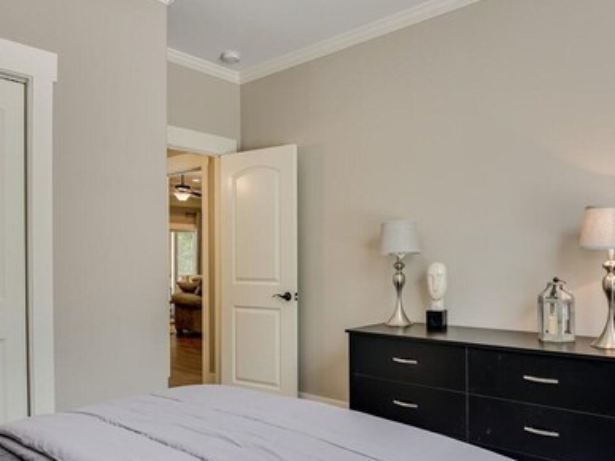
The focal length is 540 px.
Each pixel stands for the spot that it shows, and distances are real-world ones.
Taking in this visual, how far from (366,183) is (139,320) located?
165 cm

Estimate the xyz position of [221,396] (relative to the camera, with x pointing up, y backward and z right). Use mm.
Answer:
(-574, -1872, -289)

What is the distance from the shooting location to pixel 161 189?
3250 millimetres

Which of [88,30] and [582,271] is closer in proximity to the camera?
[582,271]

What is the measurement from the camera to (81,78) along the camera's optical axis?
296 centimetres

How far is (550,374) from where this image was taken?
2.15 meters

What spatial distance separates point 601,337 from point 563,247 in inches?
22.3

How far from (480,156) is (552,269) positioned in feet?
2.52

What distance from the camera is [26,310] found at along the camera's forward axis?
8.92 ft

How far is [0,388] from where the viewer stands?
2.62 meters

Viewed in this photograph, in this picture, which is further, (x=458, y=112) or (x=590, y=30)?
(x=458, y=112)

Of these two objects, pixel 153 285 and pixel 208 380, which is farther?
pixel 208 380

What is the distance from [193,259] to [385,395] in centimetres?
1071

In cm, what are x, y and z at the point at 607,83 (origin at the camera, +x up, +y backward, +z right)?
(72, -254, 148)

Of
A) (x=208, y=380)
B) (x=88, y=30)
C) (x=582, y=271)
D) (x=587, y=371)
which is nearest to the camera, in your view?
(x=587, y=371)

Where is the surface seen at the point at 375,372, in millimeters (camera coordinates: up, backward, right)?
(-766, -2834, 372)

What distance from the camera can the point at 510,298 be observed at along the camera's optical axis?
2.83 metres

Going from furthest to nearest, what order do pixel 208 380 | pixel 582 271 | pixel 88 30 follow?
pixel 208 380 > pixel 88 30 > pixel 582 271

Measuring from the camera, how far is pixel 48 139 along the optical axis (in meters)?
2.80

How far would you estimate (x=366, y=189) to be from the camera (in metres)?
3.63

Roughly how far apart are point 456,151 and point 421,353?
1237mm

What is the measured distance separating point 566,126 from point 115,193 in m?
2.42

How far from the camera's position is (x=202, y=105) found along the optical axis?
4337 millimetres
